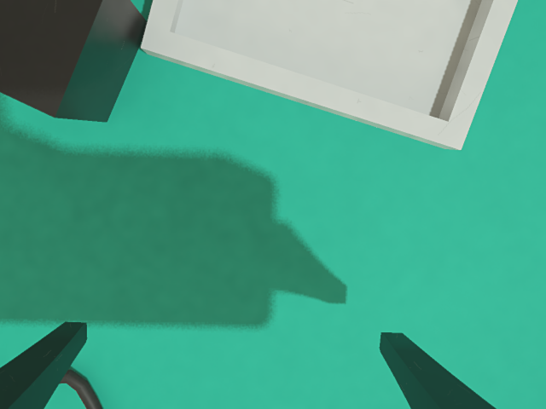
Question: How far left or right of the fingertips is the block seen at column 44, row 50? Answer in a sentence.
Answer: The left/right displacement of the block seen at column 44, row 50 relative to the tool tip is 45 mm to the left.

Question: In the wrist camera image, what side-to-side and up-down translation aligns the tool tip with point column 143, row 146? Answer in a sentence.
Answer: In its own frame, the gripper should go toward point column 143, row 146 by 32 mm to the left and 59 mm up.

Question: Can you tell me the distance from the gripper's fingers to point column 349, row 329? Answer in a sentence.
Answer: Measured from the fingertips, point column 349, row 329 is 52 mm away.

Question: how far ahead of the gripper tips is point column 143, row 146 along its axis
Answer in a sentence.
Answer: For the fingertips to be even with point column 143, row 146, the arm must advance 27 mm.

